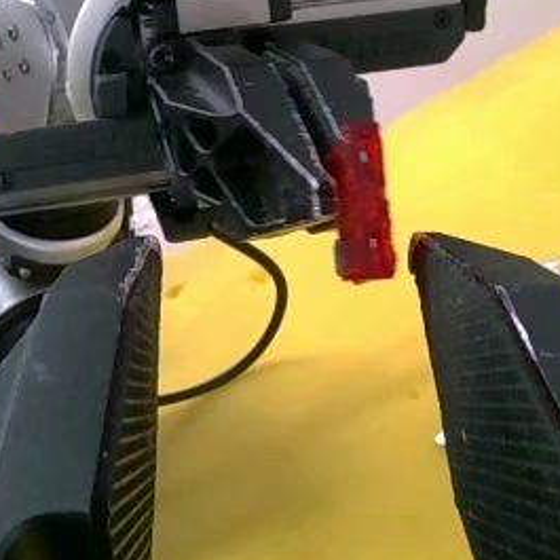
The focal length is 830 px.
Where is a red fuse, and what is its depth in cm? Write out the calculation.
Pixel: (360, 203)
Endpoints: (352, 122), (368, 280)
Size in pixels = sqrt((368 - 352)^2 + (280 - 122)^2) = 159 px
Actual size ≈ 2.2 cm
Distance = focal length * actual size / size in pixels = 830 * 2.2 / 159 = 11.5 cm
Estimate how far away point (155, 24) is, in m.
0.173
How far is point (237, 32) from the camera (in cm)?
17.5
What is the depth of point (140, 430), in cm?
7.1
